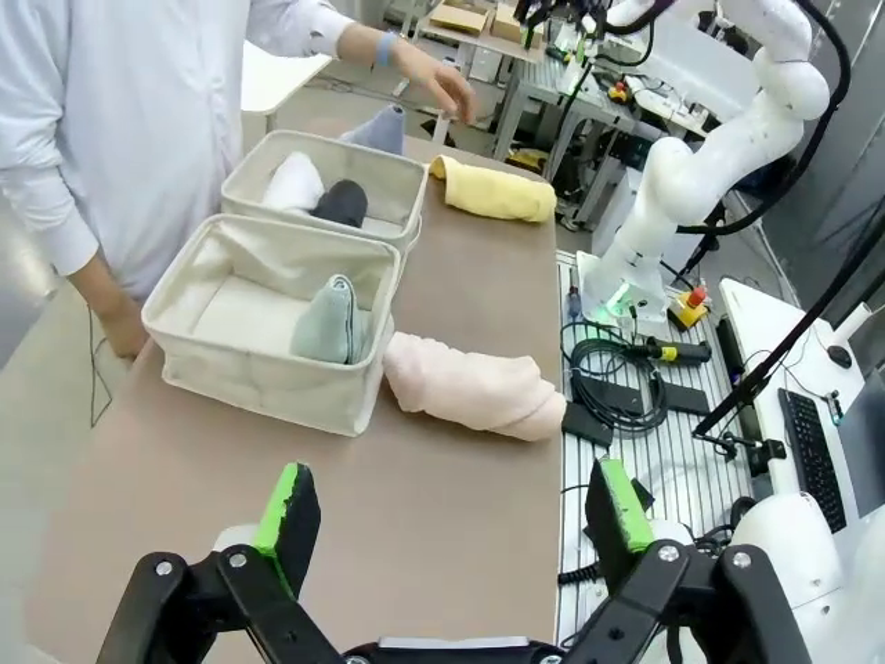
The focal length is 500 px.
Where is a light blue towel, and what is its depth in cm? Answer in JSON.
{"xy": [380, 132], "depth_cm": 86.3}
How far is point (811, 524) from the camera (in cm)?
38.3
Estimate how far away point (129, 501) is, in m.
0.477
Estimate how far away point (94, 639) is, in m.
0.365
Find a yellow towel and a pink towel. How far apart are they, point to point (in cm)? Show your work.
Yellow towel: pixel (497, 191), depth ≈ 95.1 cm
Pink towel: pixel (470, 392), depth ≈ 59.7 cm
Offset across the image ≈ 35.9 cm
Depth offset = 95.1 - 59.7 = 35.4 cm
Straight-line distance = √(offset across the image² + depth offset²) = √(35.9² + 35.4²) = 50.4 cm
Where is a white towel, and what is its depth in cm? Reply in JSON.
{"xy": [293, 184], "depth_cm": 77.3}
